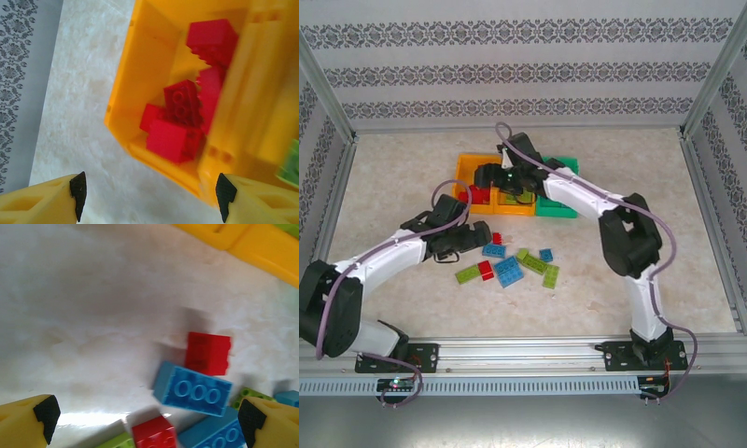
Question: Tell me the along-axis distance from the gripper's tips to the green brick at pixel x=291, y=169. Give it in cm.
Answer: Approx. 3 cm

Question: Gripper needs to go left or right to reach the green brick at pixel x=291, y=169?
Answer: Right

